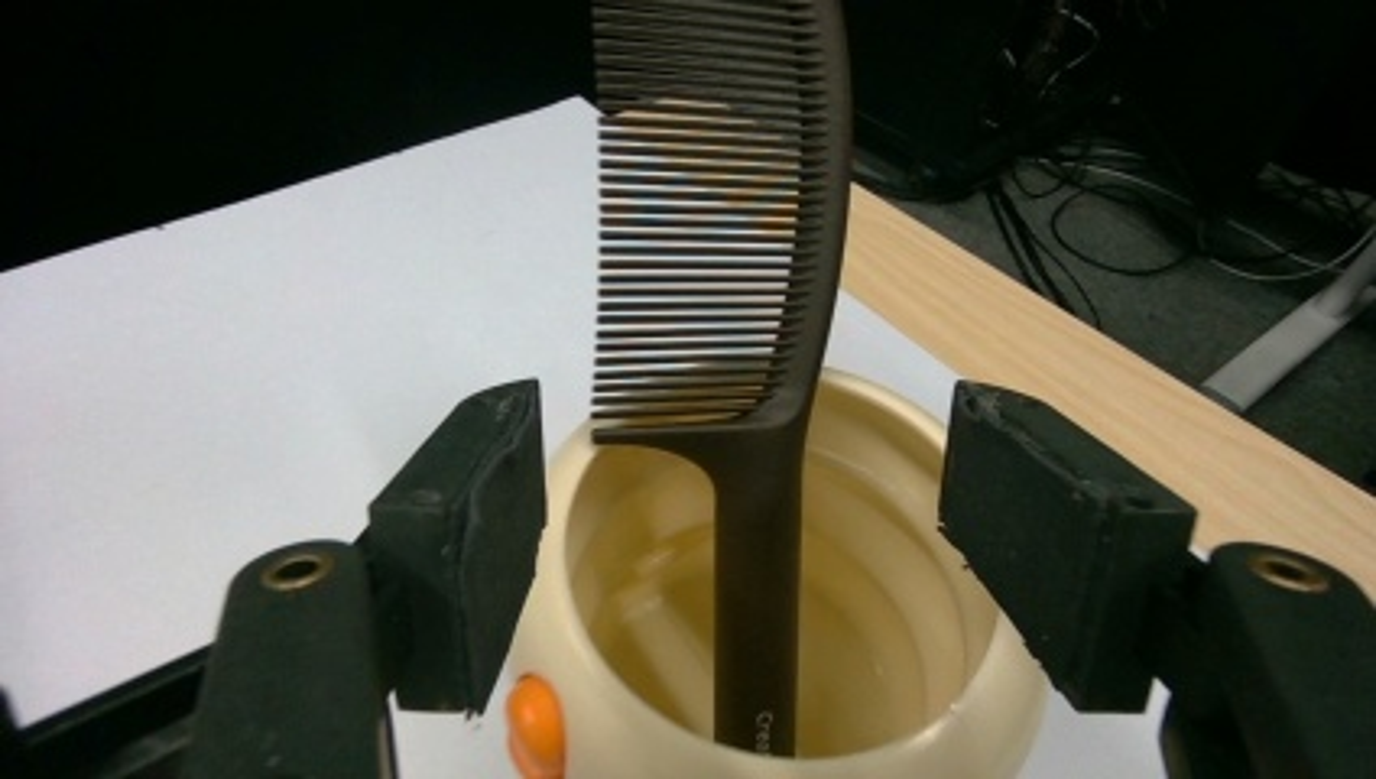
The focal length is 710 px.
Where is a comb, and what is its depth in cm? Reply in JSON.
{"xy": [738, 245], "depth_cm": 9.7}
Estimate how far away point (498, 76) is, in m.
0.52
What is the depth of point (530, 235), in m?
0.35
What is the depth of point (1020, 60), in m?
1.51
